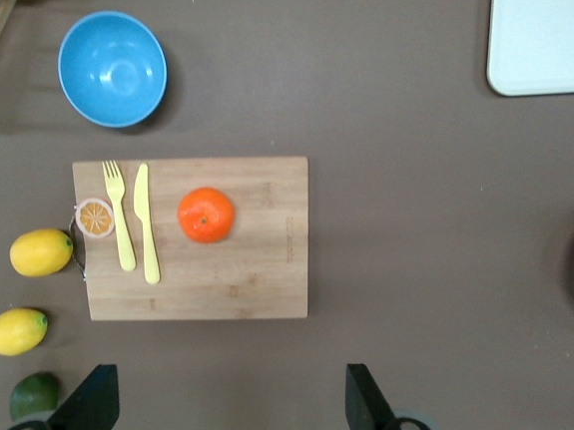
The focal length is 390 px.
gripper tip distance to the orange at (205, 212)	34.4 centimetres
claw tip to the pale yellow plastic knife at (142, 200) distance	42.1 centimetres
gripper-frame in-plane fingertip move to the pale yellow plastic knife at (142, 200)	left by 15.3 centimetres, then up by 6.6 centimetres
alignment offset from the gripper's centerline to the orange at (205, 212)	left by 5.7 centimetres, then up by 5.2 centimetres
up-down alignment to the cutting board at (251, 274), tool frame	down by 4.3 centimetres
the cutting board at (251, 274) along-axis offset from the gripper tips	40.1 centimetres
